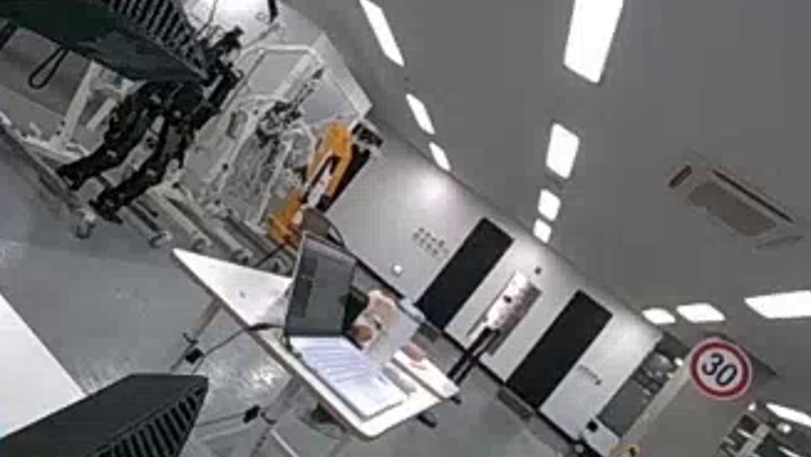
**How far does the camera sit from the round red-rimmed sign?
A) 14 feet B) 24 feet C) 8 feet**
A

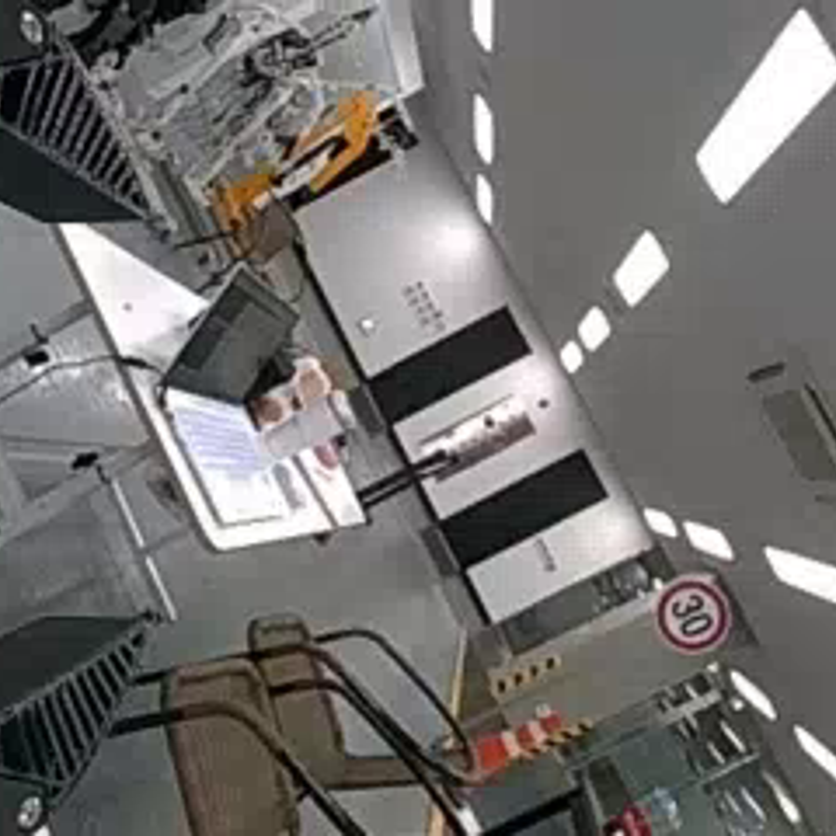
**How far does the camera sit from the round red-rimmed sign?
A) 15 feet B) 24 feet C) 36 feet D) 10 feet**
A

